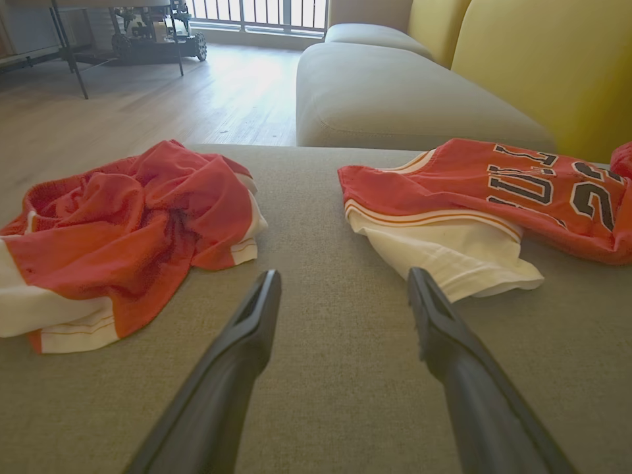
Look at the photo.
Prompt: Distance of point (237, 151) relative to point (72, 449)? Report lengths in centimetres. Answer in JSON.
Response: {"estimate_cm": 35.3}

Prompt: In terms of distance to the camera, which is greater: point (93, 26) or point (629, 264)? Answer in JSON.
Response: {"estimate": "point (93, 26)"}

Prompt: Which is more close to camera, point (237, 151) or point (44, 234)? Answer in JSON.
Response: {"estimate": "point (44, 234)"}

